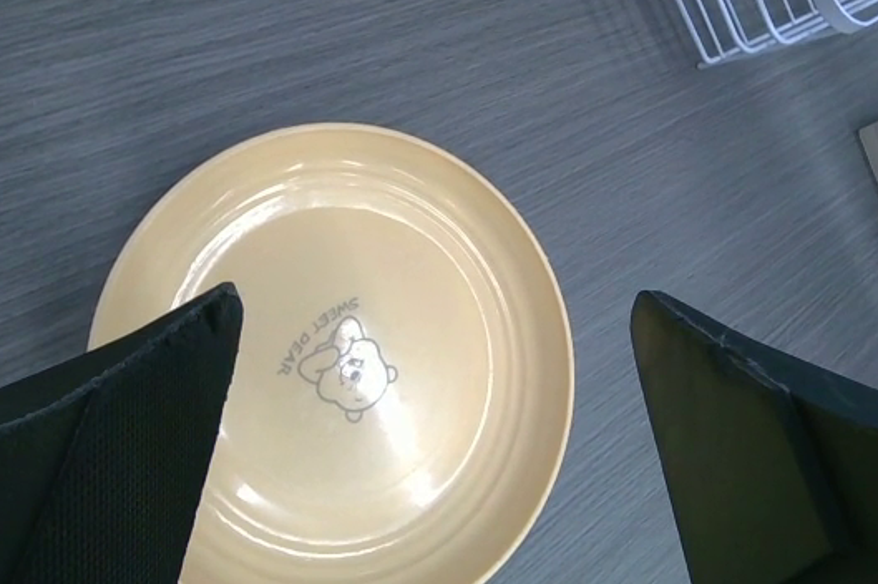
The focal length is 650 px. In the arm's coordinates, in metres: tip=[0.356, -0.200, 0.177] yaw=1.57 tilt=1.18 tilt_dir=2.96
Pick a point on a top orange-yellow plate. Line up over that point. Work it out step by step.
Top orange-yellow plate: pixel (394, 432)
Where the gripper would land: (302, 342)
Gap right in the image ≈ 0.043 m
Gap up in the image ≈ -0.038 m
Image right, in the arm's axes = (cos(yaw), sin(yaw)) = (cos(1.57), sin(1.57)) = (0.001, 1.000)
Image up, in the arm's axes = (-sin(yaw), cos(yaw)) = (-1.000, 0.001)
Move = gap right × image right + gap up × image up = 0.043 × (0.001, 1.000) + (-0.038) × (-1.000, 0.001) = (0.038, 0.043) m
Target = tip + move = (0.356, -0.200) + (0.038, 0.043) = (0.394, -0.157) m
Distance to move = √(0.038² + 0.043²) = 0.057 m
Lined up before the move (within 0.02 m)? 0.057 ≥ 0.02, so no
